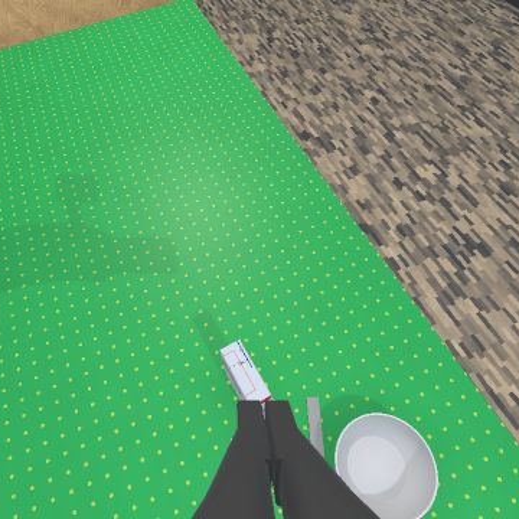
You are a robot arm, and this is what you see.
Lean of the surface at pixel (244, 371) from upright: 90 deg
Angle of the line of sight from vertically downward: 31 deg
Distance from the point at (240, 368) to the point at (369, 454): 16.2 centimetres
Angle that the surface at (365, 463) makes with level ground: 0 deg
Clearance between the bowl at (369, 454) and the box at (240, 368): 6.5 centimetres
